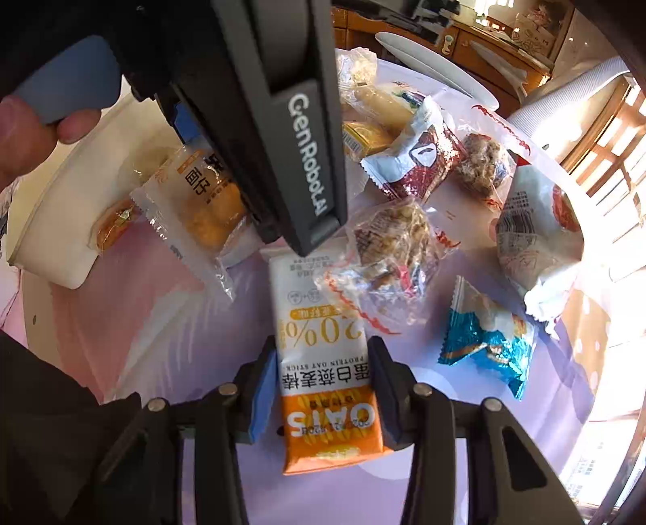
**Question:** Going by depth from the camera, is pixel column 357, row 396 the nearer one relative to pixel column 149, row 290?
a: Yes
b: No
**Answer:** a: Yes

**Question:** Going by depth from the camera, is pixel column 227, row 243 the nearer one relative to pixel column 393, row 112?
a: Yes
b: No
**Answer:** a: Yes

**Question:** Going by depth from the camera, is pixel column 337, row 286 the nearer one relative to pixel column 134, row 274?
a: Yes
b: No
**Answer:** a: Yes

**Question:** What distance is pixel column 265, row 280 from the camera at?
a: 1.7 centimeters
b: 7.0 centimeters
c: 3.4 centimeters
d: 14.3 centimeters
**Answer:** d: 14.3 centimeters

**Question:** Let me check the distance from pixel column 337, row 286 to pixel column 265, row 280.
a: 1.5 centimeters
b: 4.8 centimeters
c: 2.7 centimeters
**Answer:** b: 4.8 centimeters

